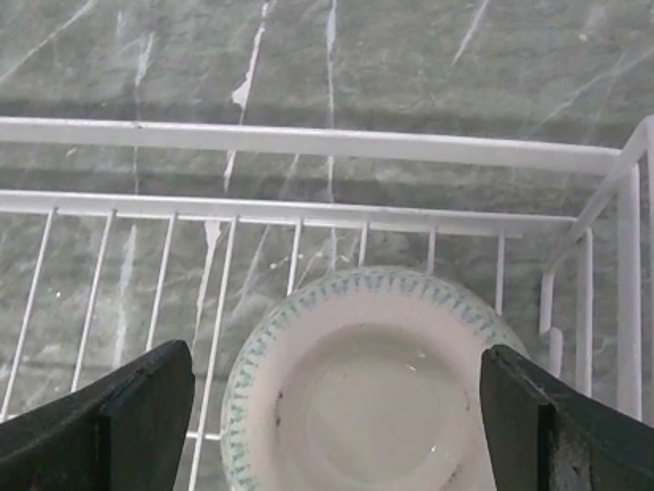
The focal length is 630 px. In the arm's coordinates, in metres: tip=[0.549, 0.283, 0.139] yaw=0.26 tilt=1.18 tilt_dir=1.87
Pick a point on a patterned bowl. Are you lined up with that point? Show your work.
Patterned bowl: at (356, 453)
Where the gripper would land if lowered vertically: (355, 364)
Error right in the picture ≈ 0.000 m
Error up in the picture ≈ -0.023 m
Picture right, in the arm's axes = (cos(yaw), sin(yaw)) = (cos(0.26), sin(0.26)) = (0.966, 0.257)
Picture up, in the arm's axes = (-sin(yaw), cos(yaw)) = (-0.257, 0.966)
Move = error right · picture right + error up · picture up = 0.000 · (0.966, 0.257) + (-0.023) · (-0.257, 0.966) = (0.006, -0.022) m
Goal = tip + move = (0.549, 0.283) + (0.006, -0.022) = (0.555, 0.261) m
Length of the move = √(0.006² + (-0.022)²) = 0.023 m
Lined up (within 0.02 m)? 0.023 ≥ 0.02, so no
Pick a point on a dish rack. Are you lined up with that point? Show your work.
Dish rack: at (613, 167)
Where the gripper would land if lowered vertically: (355, 364)
Error right in the picture ≈ 0.074 m
Error up in the picture ≈ 0.057 m
Picture right, in the arm's axes = (cos(yaw), sin(yaw)) = (cos(0.26), sin(0.26)) = (0.966, 0.257)
Picture up, in the arm's axes = (-sin(yaw), cos(yaw)) = (-0.257, 0.966)
Move = error right · picture right + error up · picture up = 0.074 · (0.966, 0.257) + 0.057 · (-0.257, 0.966) = (0.057, 0.074) m
Goal = tip + move = (0.549, 0.283) + (0.057, 0.074) = (0.606, 0.357) m
Length of the move = √(0.057² + 0.074²) = 0.093 m
Lined up (within 0.02 m)? 0.093 ≥ 0.02, so no
